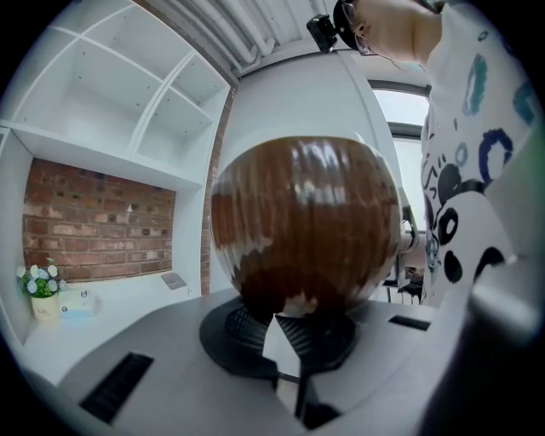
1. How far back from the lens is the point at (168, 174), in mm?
~360mm
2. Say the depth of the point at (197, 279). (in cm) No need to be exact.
~49cm
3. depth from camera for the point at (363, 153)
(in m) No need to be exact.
~0.05m
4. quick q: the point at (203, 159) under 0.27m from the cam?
No
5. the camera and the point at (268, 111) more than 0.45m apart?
Yes
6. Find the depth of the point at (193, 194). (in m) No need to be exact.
~0.52m
